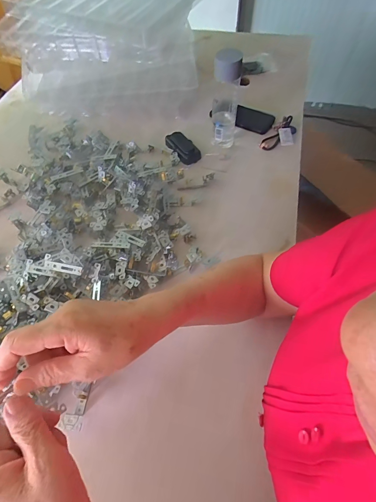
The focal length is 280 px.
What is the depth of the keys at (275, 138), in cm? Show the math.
Opposite edges: (260, 142), (296, 130)
Physical size ≈ 9.4 cm
Size in the image = √((296 - 260)² + (142 - 130)²) = 38 px
Depth = focal length · physical size / size in the image = 280 · 9.4 / 38 = 69.3 cm
